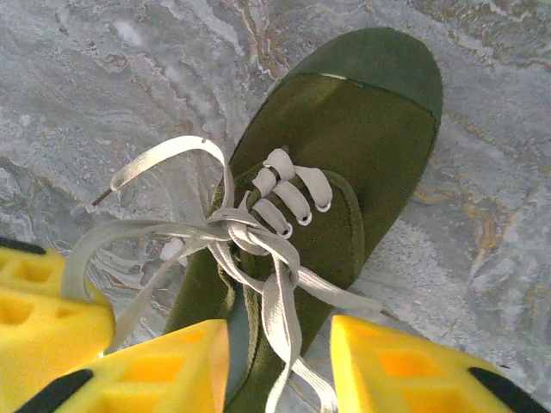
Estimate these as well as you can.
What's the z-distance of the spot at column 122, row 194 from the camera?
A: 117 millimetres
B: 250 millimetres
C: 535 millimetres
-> B
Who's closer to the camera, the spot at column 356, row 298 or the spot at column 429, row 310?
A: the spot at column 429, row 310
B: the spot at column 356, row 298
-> B
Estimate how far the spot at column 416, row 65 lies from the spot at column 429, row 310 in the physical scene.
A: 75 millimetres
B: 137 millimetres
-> B
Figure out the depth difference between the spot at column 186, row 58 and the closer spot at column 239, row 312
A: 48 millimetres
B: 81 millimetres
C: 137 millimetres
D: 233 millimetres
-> B
